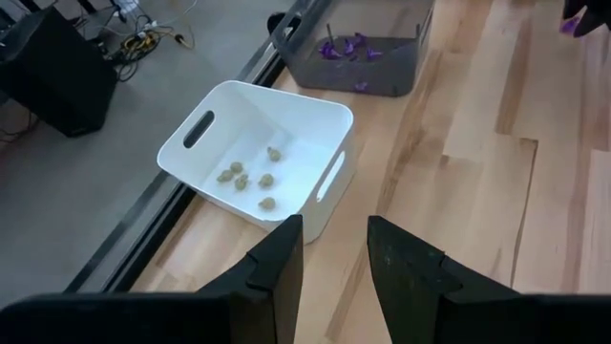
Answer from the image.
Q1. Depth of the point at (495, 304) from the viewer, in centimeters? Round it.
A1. 4 centimeters

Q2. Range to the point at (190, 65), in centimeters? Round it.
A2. 224 centimeters

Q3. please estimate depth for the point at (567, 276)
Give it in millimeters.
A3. 252 millimeters

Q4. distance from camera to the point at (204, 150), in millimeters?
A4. 394 millimeters

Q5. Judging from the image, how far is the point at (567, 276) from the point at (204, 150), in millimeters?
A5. 391 millimeters

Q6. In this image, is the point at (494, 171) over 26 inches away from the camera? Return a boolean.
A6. false

